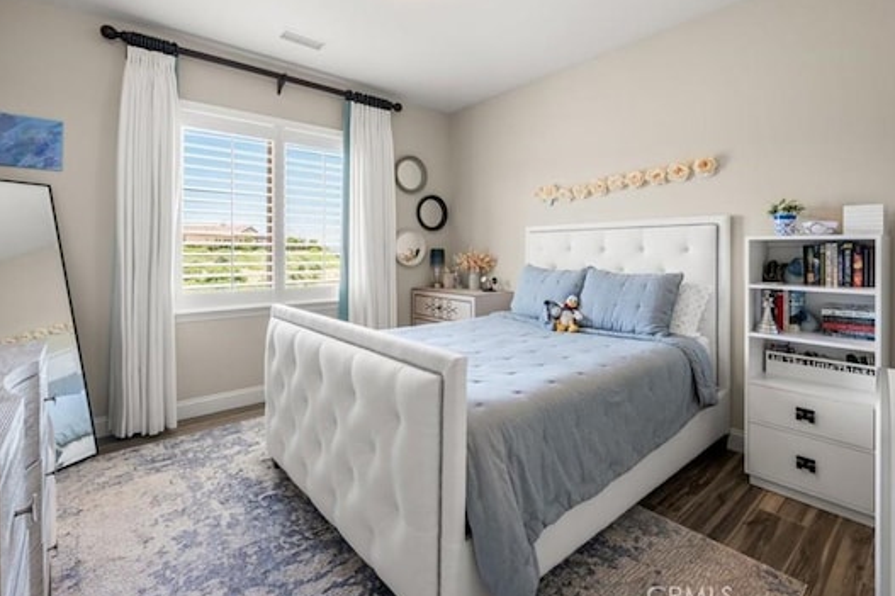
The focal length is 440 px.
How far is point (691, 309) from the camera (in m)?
2.623
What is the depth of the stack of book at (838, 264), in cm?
209.6
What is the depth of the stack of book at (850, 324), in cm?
214.1
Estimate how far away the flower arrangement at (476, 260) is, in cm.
413.1
